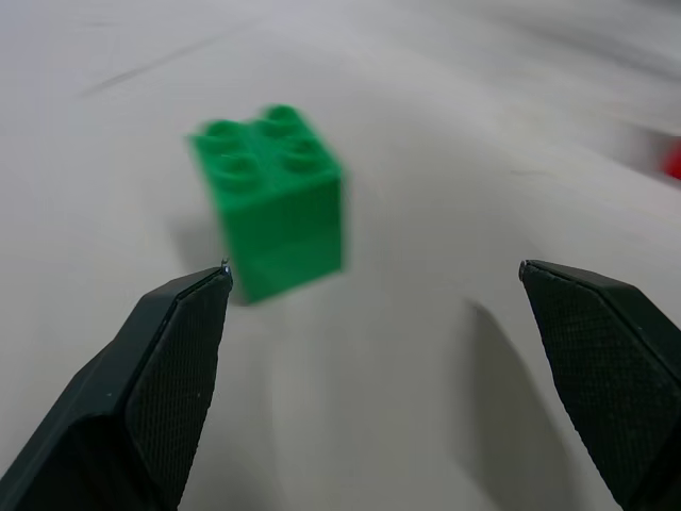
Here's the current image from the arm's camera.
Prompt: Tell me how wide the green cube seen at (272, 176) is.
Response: Approx. 30 mm.

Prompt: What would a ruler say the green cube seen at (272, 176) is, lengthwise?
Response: Approx. 46 mm.

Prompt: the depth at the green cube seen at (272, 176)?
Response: Approx. 100 mm.

